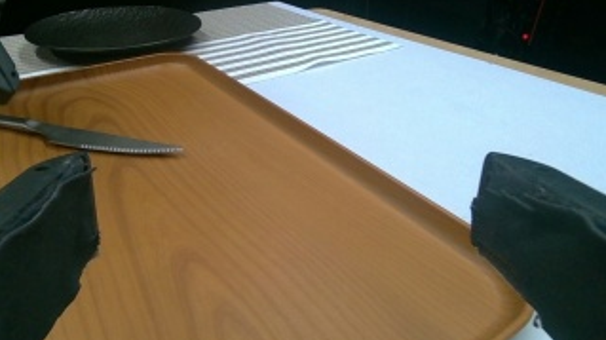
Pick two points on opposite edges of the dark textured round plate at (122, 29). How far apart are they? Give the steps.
Actual span ≈ 21.4 cm
Edges: (27, 29), (198, 29)
Span in pixels = 198 − 27 = 171 px
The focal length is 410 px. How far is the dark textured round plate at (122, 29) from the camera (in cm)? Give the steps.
Distance from the camera = focal length × actual span ÷ span in pixels = 410 × 21.4 ÷ 171 = 51.3 cm
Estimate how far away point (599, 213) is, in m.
0.065
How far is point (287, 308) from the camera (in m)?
0.174
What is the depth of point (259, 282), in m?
0.186
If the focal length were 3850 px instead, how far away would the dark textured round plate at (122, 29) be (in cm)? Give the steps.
Distance from the camera = focal length × actual span ÷ span in pixels = 3850 × 21.4 ÷ 171 = 481.8 cm
